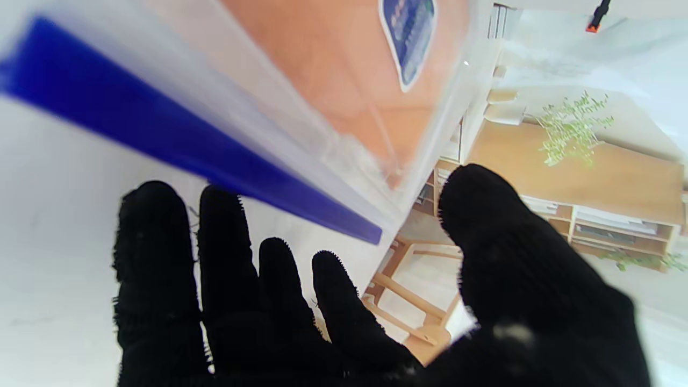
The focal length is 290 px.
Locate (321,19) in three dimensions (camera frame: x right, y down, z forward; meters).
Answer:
(-0.008, -0.105, 0.171)

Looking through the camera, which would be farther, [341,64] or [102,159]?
[341,64]

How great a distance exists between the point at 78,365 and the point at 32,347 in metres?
0.02

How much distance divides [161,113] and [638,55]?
854mm

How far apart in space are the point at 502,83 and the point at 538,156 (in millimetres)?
209

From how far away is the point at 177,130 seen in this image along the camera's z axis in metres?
0.12

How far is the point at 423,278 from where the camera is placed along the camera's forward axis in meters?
0.53

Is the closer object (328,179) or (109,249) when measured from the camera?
(109,249)

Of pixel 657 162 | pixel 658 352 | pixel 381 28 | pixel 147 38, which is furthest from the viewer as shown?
pixel 657 162

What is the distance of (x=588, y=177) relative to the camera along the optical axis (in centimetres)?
54.5

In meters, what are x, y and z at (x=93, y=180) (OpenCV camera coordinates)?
(-0.085, -0.006, 0.103)

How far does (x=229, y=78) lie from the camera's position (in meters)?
0.14

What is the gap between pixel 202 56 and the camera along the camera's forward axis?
121 mm

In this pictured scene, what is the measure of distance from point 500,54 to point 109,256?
859 millimetres

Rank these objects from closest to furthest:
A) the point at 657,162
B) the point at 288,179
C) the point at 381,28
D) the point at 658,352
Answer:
the point at 288,179
the point at 381,28
the point at 658,352
the point at 657,162

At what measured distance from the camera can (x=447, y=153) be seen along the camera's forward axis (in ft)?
2.11

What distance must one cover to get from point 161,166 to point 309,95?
0.330 ft

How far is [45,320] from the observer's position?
0.343ft

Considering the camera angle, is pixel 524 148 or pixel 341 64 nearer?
pixel 341 64

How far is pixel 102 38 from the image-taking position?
92 mm

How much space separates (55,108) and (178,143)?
0.04 meters

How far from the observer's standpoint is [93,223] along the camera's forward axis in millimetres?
108

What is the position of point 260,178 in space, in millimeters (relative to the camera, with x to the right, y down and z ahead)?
(-43, -12, 173)
